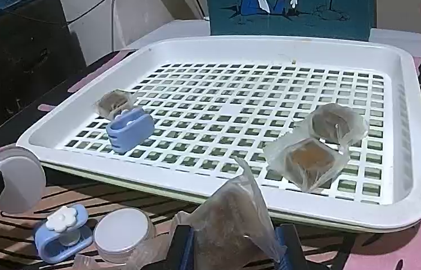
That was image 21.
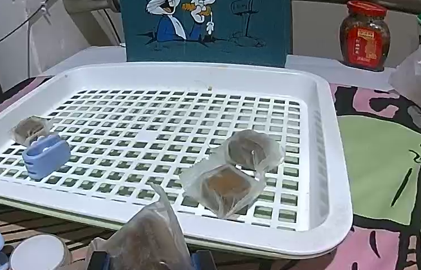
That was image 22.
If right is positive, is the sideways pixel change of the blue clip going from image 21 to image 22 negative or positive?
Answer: Negative
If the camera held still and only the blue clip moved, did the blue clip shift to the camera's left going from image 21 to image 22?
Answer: Yes
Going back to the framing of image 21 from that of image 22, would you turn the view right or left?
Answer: Left
